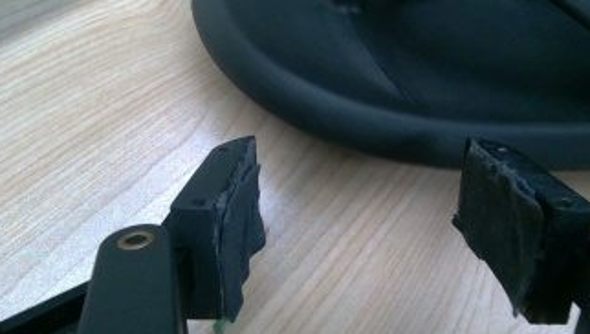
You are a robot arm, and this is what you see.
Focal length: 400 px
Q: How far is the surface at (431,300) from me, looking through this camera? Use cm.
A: Close to 13.7cm.
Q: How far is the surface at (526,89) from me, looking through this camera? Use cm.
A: Close to 14.6cm.
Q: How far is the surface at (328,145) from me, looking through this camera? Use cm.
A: Close to 15.3cm.
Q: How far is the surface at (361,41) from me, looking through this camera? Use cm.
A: Close to 15.9cm.
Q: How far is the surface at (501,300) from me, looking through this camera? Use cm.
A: Close to 14.0cm.
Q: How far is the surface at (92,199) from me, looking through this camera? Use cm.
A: Close to 13.3cm.
